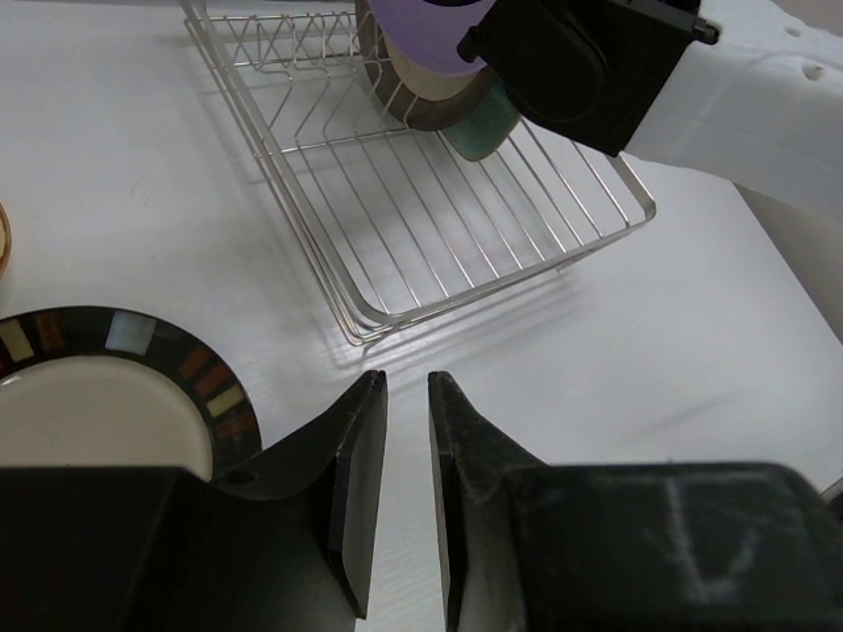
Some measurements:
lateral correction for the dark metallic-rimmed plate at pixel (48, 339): left
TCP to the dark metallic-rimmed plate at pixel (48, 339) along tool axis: 12.4 centimetres
